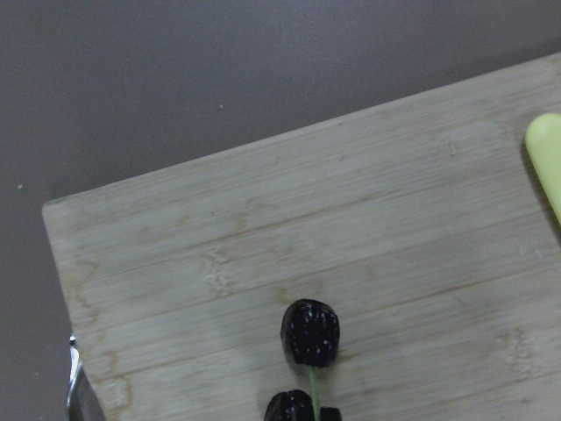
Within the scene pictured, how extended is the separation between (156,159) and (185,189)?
0.023 m

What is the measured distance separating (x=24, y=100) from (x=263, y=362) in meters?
0.180

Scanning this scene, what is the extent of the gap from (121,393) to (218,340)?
0.054 meters

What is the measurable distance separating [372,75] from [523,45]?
72 millimetres

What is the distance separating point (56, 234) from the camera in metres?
0.199

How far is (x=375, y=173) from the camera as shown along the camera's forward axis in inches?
7.55

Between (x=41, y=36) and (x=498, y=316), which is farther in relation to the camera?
(x=41, y=36)

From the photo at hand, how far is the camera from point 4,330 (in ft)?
0.676

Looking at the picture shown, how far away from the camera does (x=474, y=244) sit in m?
0.189

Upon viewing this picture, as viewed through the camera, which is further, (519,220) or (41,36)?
(41,36)

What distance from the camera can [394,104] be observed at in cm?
19.2

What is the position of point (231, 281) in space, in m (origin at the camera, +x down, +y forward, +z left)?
(0.034, 0.194, 0.024)

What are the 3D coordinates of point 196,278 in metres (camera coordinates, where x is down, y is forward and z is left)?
(0.033, 0.195, 0.041)

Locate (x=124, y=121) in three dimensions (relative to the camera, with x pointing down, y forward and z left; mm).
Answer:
(-44, 204, 79)

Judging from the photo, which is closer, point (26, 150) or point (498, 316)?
point (498, 316)

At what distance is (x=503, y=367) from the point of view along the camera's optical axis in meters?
0.187

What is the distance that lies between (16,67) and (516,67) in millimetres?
248

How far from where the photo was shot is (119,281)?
19.7 centimetres

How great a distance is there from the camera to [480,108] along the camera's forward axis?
19.0 cm

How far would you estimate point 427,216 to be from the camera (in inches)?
7.49

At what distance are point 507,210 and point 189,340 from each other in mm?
161
